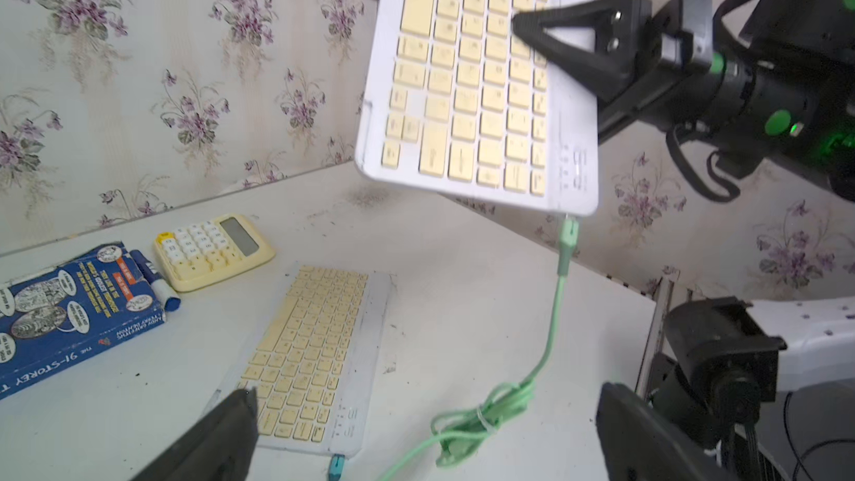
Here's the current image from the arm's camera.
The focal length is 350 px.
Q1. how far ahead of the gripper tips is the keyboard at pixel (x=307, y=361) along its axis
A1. 20.7 cm

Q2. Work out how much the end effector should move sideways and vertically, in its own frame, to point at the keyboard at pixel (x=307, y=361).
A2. left by 13.5 cm; down by 22.6 cm

